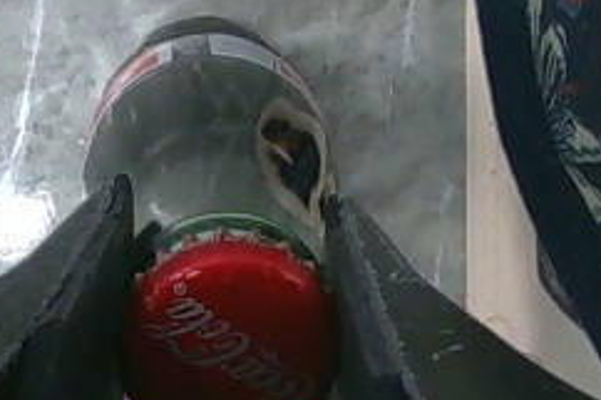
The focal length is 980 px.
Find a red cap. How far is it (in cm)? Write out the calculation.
Position in the image: (227, 356)
Endpoints: (125, 346), (334, 346)
Apparent span = 334 − 125 = 209 px
Real span ≈ 1.9 cm
Distance from the camera = focal length × real span / apparent span = 980 × 1.9 / 209 = 8.9 cm
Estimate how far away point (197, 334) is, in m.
0.091
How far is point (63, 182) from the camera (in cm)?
35.7
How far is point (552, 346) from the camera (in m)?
0.349
